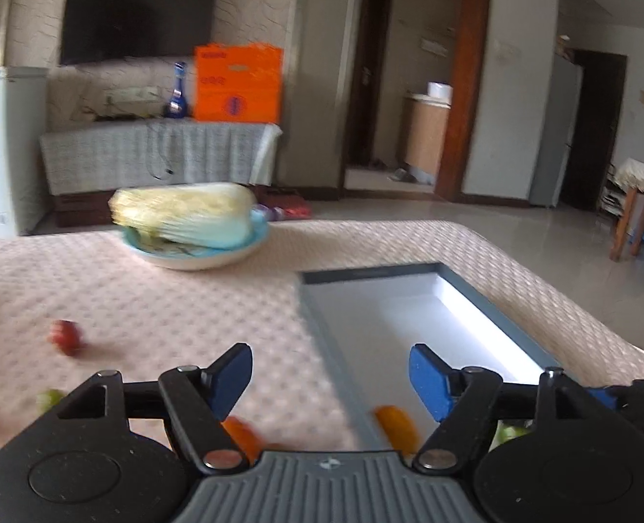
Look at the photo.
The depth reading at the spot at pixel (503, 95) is 2.38 m.
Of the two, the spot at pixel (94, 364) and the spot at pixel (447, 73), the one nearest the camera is the spot at pixel (94, 364).
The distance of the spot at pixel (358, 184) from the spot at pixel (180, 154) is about 1.58 m.
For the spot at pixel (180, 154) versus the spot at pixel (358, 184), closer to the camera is the spot at pixel (180, 154).
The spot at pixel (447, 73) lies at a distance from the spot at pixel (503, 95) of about 1.24 m.
